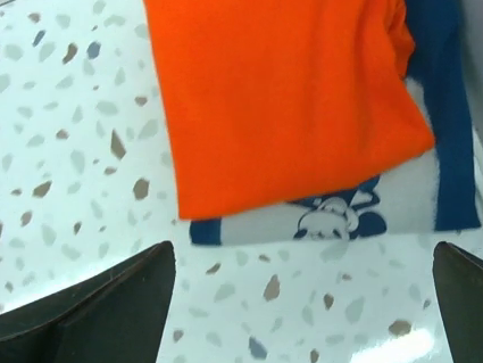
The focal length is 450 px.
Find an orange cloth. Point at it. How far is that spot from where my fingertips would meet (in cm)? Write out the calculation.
Where the fingertips would meet: at (302, 254), depth ~ 14.9 cm
Orange cloth: at (283, 44), depth ~ 33.6 cm
Ahead = object depth - fingertip depth = 33.6 - 14.9 = 18.7 cm
Right of the fingertips ~ -1.6 cm
Down from the fingertips ~ -13.5 cm
Straight-line distance = sqrt(ahead**2 + right**2 + down**2) = sqrt(18.7**2 + (-1.6)**2 + (-13.5)**2) = 23.1 cm
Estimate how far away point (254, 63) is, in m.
0.340
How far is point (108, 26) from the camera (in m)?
0.405
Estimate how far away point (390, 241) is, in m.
0.385
